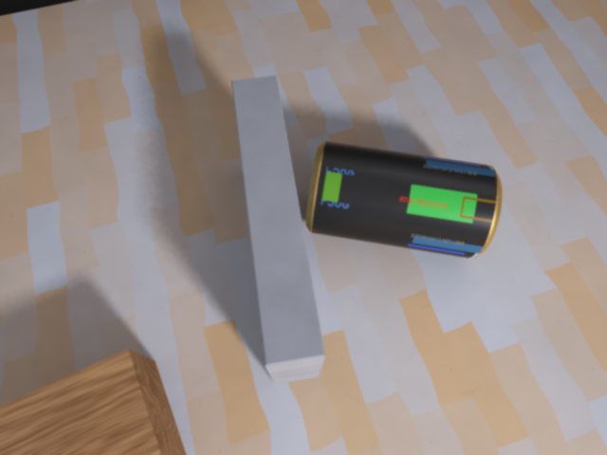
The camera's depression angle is 66 deg.
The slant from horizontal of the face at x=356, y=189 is 25 deg.
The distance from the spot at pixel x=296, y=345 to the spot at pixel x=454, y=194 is 0.14 m.
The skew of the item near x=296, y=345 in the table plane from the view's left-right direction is 81 deg.
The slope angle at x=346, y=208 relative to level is 48 deg.
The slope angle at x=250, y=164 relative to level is 0 deg.
